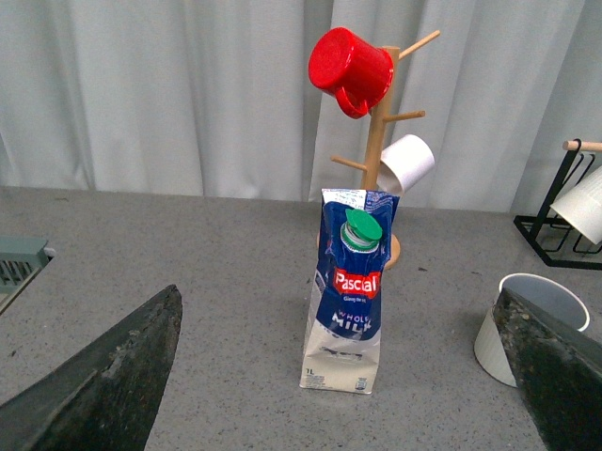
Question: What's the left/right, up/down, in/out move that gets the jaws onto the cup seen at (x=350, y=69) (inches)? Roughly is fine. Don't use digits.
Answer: two inches to the right / one inch up / thirteen inches forward

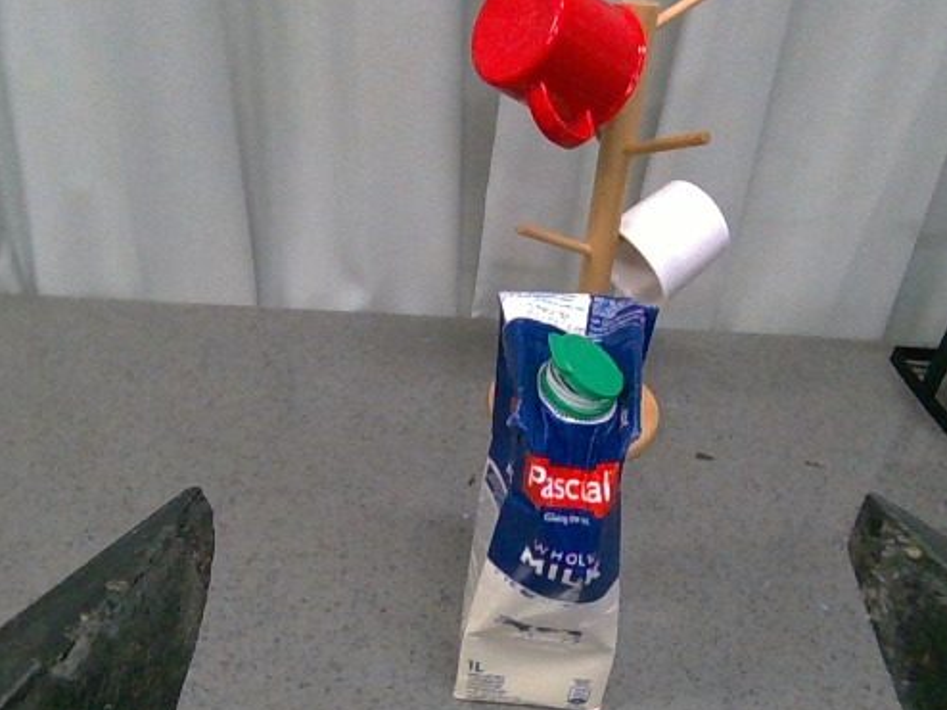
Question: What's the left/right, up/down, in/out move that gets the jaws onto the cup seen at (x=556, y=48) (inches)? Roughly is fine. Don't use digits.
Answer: two inches to the right / one inch up / thirteen inches forward

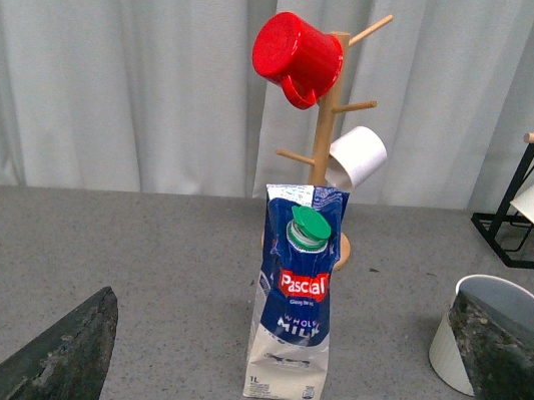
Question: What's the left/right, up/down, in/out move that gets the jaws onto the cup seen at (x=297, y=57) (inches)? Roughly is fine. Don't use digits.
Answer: two inches to the right / one inch up / thirteen inches forward

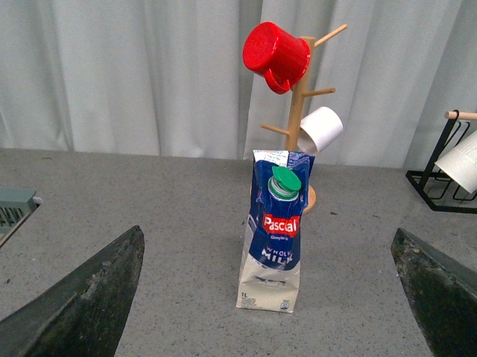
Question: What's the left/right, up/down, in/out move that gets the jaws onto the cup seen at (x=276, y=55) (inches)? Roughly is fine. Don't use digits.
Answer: two inches to the right / one inch up / thirteen inches forward

